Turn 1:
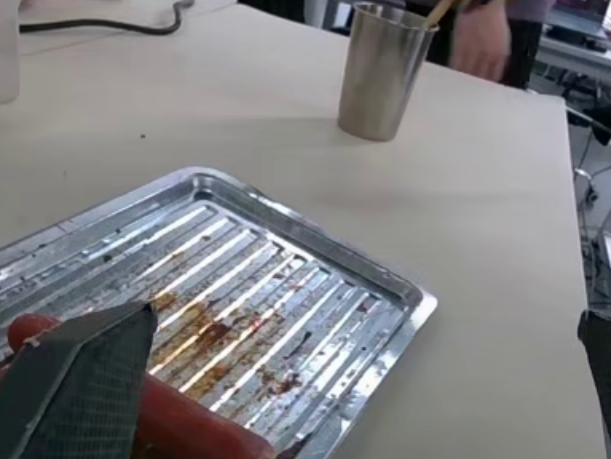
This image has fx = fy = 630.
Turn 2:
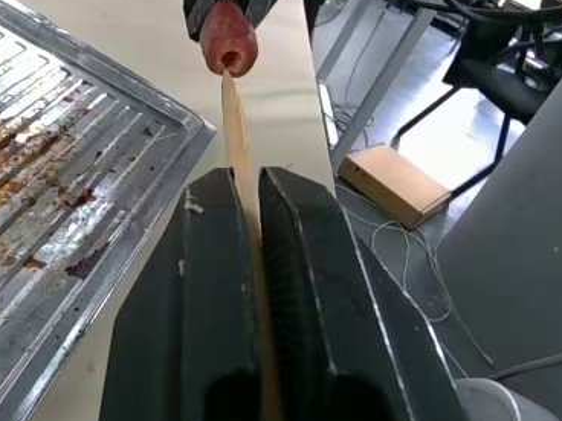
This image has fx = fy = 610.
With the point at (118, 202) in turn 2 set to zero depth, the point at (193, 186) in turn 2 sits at -0.147 meters.
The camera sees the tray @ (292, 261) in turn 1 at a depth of 0.293 meters.
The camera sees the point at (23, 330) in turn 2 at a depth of 0.167 meters.
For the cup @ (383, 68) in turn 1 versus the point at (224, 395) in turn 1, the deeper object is the cup @ (383, 68) in turn 1.
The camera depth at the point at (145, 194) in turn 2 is 0.241 meters.
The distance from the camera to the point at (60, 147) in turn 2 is 0.240 meters.
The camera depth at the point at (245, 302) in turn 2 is 0.064 meters.
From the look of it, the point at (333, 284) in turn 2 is 0.066 meters from the camera.
